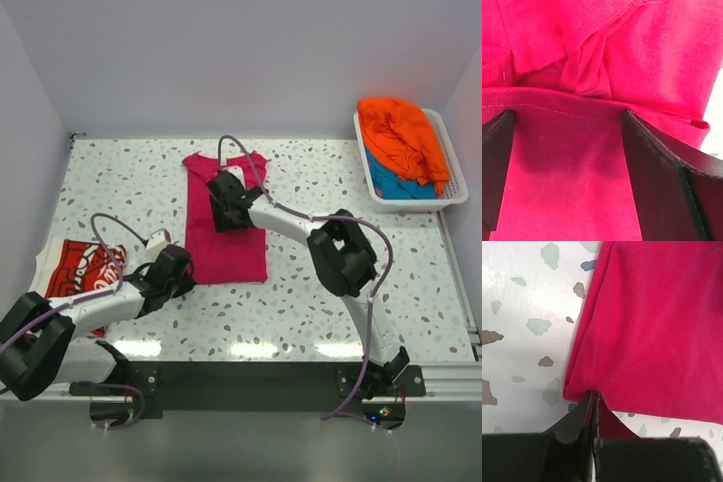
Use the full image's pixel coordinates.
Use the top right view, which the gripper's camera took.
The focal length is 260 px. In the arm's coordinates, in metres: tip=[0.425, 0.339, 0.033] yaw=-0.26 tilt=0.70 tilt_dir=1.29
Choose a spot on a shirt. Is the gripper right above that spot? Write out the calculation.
Shirt: at (564, 7)
Going straight down, the gripper lands at: (566, 116)
Gap right in the picture ≈ -0.002 m
Gap up in the picture ≈ 0.058 m
Picture right, in the arm's axes = (cos(yaw), sin(yaw)) = (cos(-0.26), sin(-0.26)) = (0.966, -0.257)
Picture up, in the arm's axes = (-sin(yaw), cos(yaw)) = (0.257, 0.966)
Move = gap right × picture right + gap up × picture up = -0.002 × (0.966, -0.257) + 0.058 × (0.257, 0.966) = (0.013, 0.057) m
Goal = tip + move = (0.425, 0.339) + (0.013, 0.057) = (0.438, 0.396) m
Distance to move = √(0.013² + 0.057²) = 0.058 m
Lined up (within 0.02 m)? 0.058 ≥ 0.02, so no
